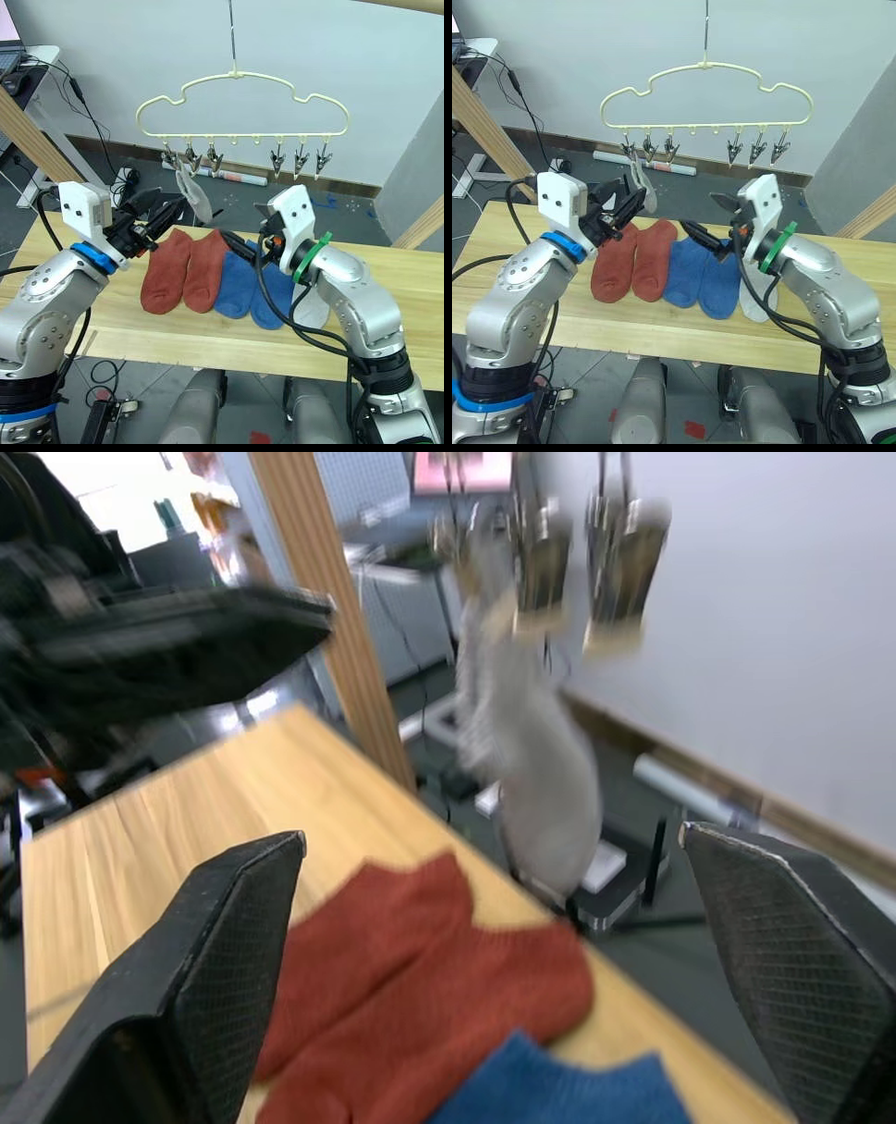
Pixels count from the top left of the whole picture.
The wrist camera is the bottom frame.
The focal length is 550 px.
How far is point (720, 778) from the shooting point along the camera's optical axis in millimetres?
1176

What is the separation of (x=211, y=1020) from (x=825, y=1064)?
0.250ft

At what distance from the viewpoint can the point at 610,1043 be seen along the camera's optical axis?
25.3cm

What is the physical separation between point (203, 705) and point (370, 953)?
8.01 inches

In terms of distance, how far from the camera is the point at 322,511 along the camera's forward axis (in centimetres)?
43.9

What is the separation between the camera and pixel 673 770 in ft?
4.168

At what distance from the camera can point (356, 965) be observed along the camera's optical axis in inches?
12.28

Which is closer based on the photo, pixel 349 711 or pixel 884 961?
pixel 884 961

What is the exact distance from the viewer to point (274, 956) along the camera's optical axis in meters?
0.087

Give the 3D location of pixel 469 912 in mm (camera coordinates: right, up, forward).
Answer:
(14, -77, 330)

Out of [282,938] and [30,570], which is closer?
[282,938]

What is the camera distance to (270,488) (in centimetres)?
41.0

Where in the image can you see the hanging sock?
(525, 746)

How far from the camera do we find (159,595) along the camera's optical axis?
0.144 meters

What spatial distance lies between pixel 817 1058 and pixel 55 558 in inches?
8.17

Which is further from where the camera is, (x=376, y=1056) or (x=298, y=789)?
(x=298, y=789)

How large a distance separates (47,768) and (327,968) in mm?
201

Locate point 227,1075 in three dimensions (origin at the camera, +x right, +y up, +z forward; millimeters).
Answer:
(-28, -37, 69)
